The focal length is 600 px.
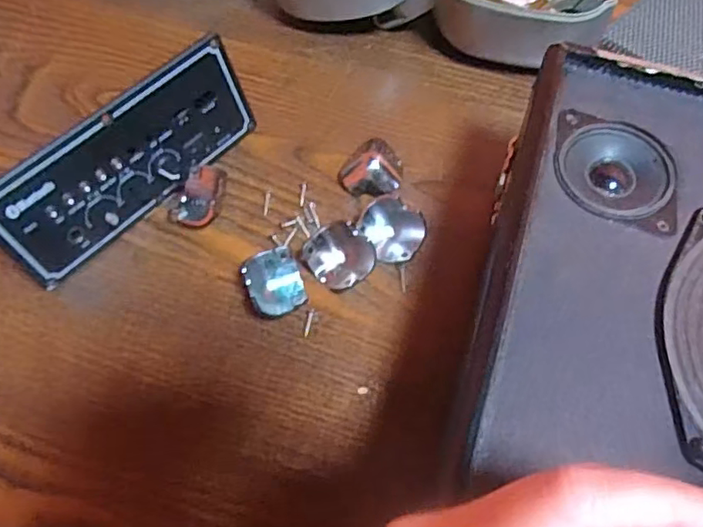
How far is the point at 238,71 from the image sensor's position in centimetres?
40.2

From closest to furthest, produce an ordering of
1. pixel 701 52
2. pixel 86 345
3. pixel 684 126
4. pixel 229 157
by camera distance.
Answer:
pixel 684 126 → pixel 86 345 → pixel 229 157 → pixel 701 52

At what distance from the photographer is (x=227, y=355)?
1.013ft

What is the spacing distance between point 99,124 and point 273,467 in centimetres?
18.6

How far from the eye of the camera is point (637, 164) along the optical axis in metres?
0.26

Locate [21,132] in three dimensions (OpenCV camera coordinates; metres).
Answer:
(-0.196, -0.078, 0.376)

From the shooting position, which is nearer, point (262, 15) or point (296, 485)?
point (296, 485)

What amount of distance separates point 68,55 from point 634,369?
1.259 ft

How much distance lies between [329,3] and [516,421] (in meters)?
0.30

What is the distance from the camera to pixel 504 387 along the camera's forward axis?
0.21m

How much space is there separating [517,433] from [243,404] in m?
0.14

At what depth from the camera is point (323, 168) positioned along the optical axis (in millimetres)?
365

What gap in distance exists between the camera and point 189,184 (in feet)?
1.15

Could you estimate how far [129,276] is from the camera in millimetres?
332

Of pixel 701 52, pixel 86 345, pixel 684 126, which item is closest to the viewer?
pixel 684 126

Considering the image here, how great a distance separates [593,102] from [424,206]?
0.11 metres

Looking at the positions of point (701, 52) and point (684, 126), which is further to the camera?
point (701, 52)

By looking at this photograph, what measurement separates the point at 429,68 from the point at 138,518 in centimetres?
31.5

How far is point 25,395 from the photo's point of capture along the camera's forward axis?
0.980 ft

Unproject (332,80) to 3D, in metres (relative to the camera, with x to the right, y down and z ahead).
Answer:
(-0.012, -0.120, 0.400)

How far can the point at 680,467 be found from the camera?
0.633 feet

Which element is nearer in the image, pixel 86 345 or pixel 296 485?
pixel 296 485

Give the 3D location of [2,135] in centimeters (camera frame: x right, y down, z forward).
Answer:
(-20.6, -7.6, 37.4)
